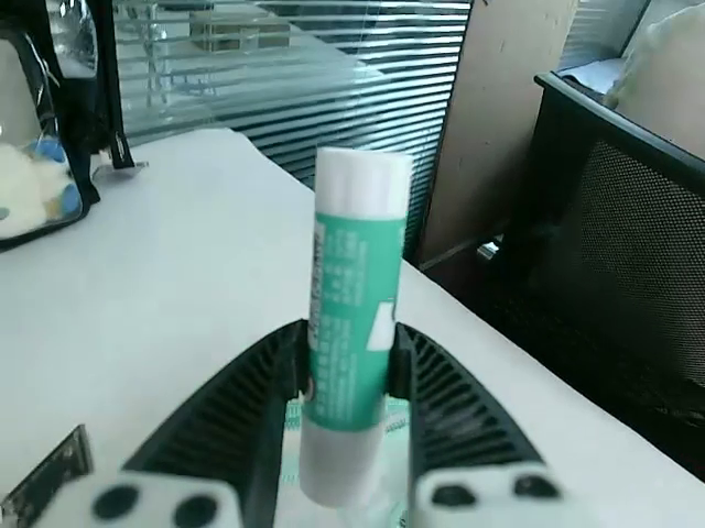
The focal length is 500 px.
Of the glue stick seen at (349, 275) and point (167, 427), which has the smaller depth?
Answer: The closer one is point (167, 427).
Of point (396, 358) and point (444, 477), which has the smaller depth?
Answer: The closer one is point (444, 477).
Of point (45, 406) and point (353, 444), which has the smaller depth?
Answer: The closer one is point (353, 444).
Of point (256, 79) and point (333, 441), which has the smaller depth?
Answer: The closer one is point (333, 441).
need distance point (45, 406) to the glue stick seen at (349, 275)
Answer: I'd say 14.1 inches.
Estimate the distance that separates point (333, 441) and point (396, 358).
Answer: That's roughly 1.1 inches.
